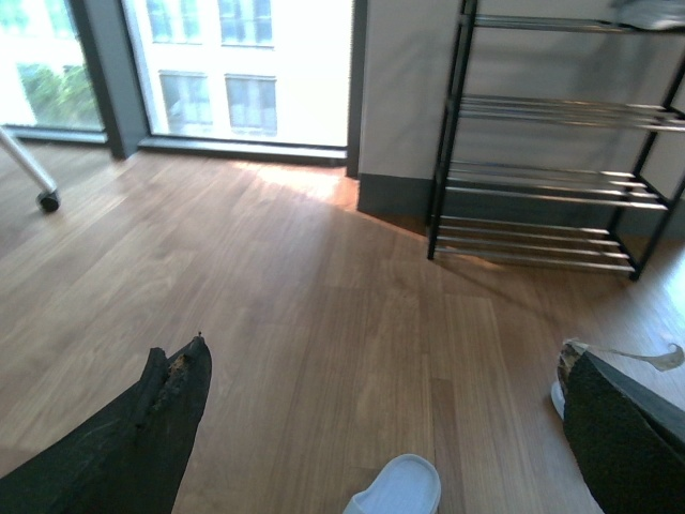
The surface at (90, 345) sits 31 inches from the camera.
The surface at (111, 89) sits 51 inches from the camera.
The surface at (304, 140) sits 63 inches from the camera.
